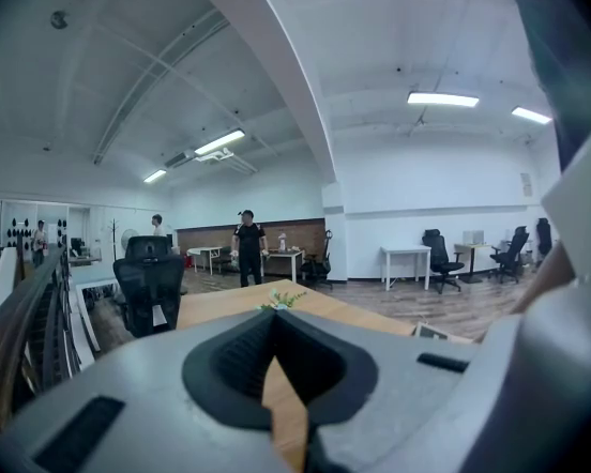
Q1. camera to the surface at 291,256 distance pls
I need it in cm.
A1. 301 cm

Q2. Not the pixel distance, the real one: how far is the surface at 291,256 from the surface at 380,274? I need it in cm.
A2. 194 cm

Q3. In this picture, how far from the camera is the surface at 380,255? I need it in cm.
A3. 323 cm

